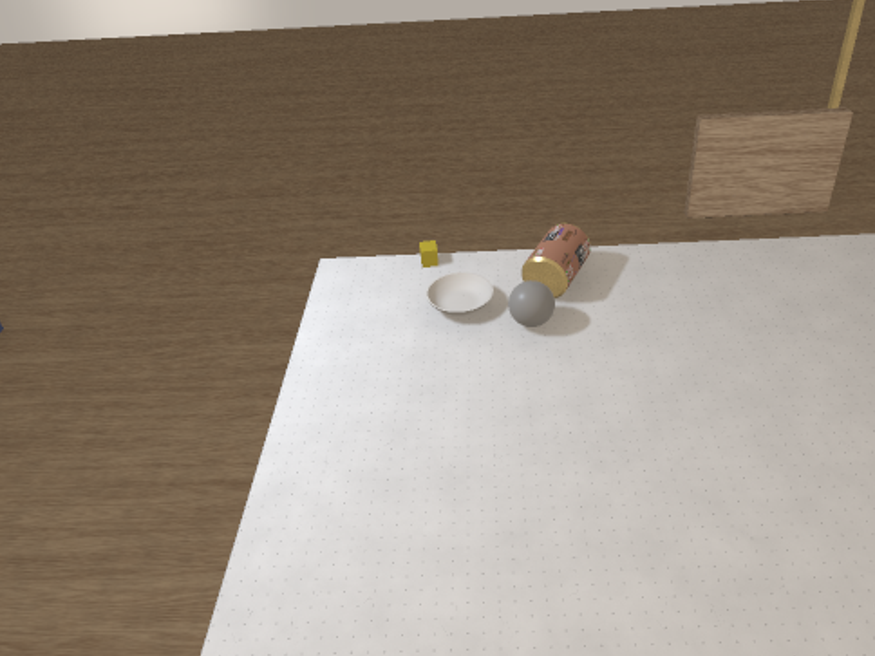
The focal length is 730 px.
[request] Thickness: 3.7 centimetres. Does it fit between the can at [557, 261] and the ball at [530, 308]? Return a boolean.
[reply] false
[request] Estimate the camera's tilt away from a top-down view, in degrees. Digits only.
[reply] 51
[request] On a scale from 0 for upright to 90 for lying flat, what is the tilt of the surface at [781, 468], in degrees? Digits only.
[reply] 90
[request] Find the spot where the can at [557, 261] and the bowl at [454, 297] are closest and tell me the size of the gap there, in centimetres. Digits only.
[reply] 4.7
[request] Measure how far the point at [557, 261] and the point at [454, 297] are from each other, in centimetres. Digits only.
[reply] 16.8
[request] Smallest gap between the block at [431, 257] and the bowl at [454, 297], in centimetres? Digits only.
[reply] 6.2
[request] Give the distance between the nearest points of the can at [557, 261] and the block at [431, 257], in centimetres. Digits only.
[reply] 15.4
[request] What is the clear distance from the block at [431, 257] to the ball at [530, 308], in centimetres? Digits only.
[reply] 17.8
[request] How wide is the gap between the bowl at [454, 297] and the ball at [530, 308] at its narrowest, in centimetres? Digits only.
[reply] 3.2
